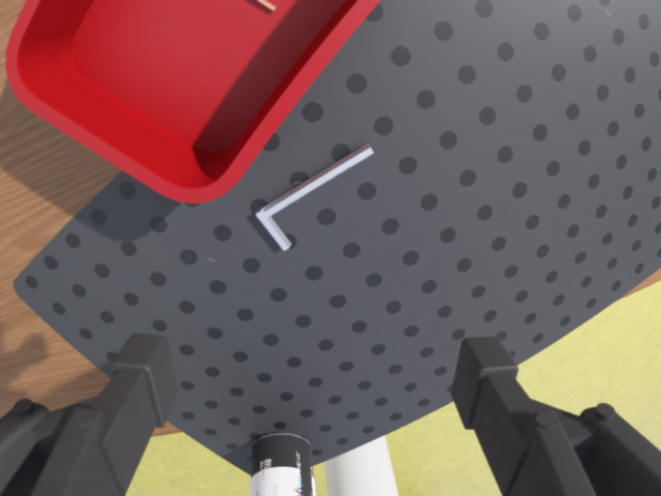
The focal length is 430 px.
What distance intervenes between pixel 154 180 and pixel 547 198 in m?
0.23

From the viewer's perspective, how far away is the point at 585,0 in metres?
0.19

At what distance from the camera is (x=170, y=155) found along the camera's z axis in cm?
18.6

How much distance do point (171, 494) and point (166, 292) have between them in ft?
6.46

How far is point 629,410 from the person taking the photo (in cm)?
182.7

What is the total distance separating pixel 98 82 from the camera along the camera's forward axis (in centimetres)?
18.7

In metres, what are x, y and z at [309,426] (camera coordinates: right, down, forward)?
(-0.017, 0.151, 0.338)

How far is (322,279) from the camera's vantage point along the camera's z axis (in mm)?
265

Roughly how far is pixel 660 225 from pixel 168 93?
0.37 meters

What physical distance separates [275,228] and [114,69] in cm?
12.5

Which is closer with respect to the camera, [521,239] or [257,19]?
[257,19]

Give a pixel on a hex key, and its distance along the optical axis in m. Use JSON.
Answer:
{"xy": [304, 190], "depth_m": 0.228}

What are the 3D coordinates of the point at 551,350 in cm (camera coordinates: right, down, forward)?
(84.4, 39.2, 144.5)

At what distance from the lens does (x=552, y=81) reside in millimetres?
214

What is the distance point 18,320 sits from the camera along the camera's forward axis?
259 millimetres

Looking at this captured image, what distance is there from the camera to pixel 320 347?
0.29 meters

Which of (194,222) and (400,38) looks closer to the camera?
(400,38)
